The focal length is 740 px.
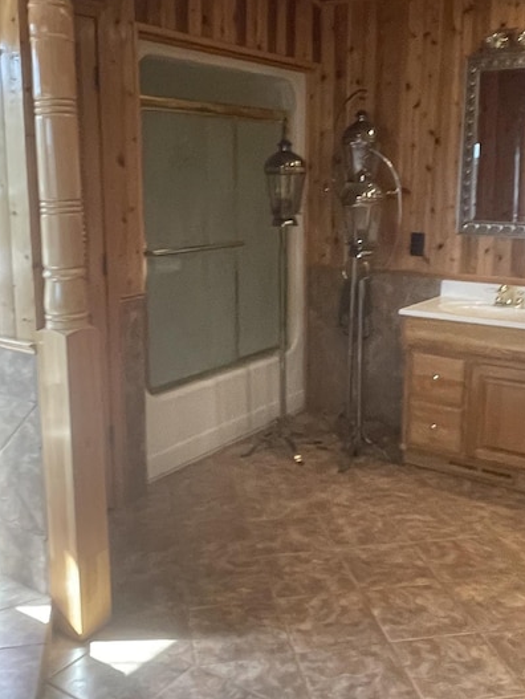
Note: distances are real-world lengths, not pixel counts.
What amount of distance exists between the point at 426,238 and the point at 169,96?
161cm

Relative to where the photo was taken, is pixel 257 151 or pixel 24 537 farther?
pixel 257 151

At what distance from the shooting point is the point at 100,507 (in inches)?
98.9

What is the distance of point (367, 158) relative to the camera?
4094mm

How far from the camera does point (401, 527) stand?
3263 mm

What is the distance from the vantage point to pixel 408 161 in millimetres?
4096

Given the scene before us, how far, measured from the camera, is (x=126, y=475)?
347cm

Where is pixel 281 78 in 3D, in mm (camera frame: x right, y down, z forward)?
(112, -1572, 4185)

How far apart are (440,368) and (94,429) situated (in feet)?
6.23

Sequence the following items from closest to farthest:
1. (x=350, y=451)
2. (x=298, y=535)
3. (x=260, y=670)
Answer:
(x=260, y=670) → (x=298, y=535) → (x=350, y=451)

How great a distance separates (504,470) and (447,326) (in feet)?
2.45

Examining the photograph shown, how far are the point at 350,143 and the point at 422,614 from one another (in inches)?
99.0

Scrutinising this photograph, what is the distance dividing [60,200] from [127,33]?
1.25m

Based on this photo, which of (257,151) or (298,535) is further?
(257,151)

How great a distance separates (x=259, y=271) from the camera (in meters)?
4.46

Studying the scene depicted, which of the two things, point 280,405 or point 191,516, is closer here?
point 191,516

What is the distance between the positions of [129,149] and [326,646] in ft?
7.06

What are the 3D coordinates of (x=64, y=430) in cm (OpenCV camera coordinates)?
(-63, 25, 238)

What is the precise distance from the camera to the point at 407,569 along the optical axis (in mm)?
2933

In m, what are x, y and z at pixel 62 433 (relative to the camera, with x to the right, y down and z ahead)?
(-0.63, 0.26, 2.39)

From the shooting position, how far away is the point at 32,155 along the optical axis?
2.27m

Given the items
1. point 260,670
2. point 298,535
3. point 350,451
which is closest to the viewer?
point 260,670

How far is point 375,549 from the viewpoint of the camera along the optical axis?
10.1 ft
